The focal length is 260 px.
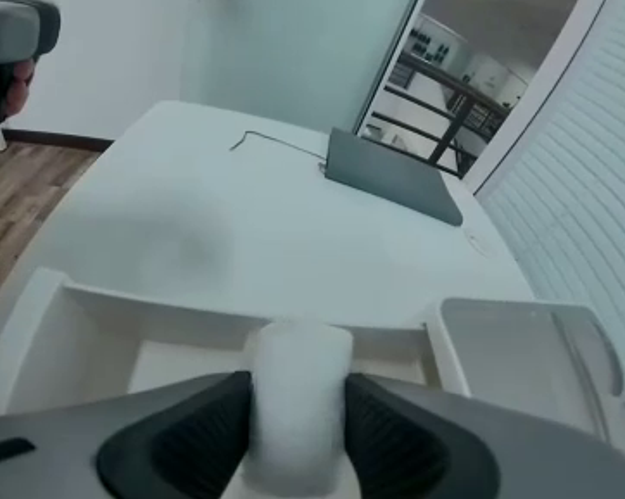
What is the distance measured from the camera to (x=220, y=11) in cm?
81.3

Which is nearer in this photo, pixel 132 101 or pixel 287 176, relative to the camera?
pixel 287 176

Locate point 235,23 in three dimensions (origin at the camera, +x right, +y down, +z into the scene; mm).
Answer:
(-310, -957, 862)

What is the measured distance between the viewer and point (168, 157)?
26.8 centimetres

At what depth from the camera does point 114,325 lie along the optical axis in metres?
0.116

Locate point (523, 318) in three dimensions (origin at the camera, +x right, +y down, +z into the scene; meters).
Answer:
(0.152, 0.049, 0.157)

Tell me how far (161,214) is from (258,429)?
20.1 centimetres

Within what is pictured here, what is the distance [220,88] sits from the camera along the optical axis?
107.7 centimetres

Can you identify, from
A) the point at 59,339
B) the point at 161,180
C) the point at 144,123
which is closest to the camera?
the point at 59,339

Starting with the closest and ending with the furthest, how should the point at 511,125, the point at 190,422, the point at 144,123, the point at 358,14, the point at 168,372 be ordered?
the point at 190,422
the point at 168,372
the point at 144,123
the point at 511,125
the point at 358,14

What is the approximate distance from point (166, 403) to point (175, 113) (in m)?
0.413

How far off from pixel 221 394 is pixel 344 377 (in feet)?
0.160

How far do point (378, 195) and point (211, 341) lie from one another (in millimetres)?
289

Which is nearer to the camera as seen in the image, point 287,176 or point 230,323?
point 230,323

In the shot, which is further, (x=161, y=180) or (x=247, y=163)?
(x=247, y=163)

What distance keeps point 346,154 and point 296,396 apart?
1.147 feet

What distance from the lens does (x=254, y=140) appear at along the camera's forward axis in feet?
1.144

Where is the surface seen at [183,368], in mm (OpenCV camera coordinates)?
(-75, 70, 134)

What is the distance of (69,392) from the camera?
0.299ft

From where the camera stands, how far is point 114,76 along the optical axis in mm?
960

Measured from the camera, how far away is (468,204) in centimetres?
45.1

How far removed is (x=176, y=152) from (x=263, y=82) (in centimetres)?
104.2

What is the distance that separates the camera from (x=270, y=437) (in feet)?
0.274
